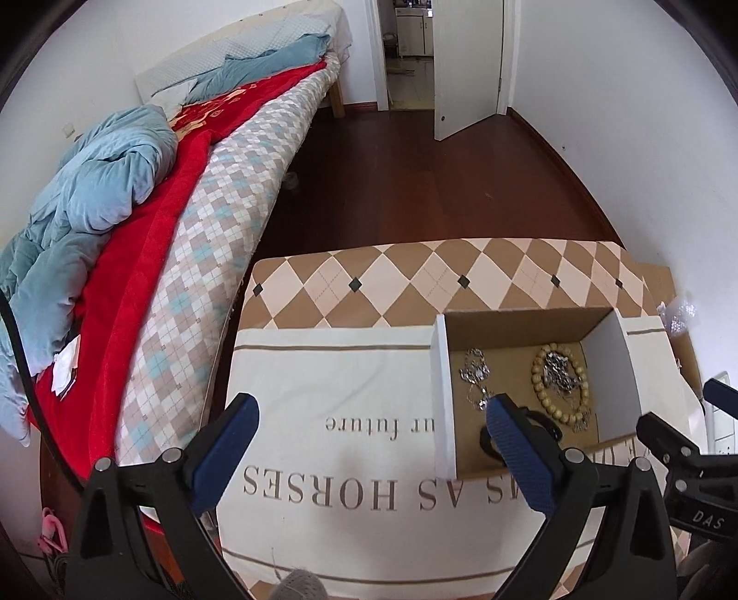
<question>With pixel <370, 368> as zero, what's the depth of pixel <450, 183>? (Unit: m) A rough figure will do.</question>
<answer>0.83 metres.</answer>
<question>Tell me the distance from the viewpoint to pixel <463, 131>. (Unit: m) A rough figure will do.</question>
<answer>1.38 metres.</answer>
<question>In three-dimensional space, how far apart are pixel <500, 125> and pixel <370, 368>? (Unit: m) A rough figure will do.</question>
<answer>1.94 metres.</answer>
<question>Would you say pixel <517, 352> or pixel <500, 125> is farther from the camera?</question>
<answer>Pixel <500, 125>.</answer>
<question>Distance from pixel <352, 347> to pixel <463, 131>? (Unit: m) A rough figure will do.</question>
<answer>1.67 metres.</answer>
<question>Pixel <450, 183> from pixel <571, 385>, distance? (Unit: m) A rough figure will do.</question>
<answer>1.09 metres.</answer>
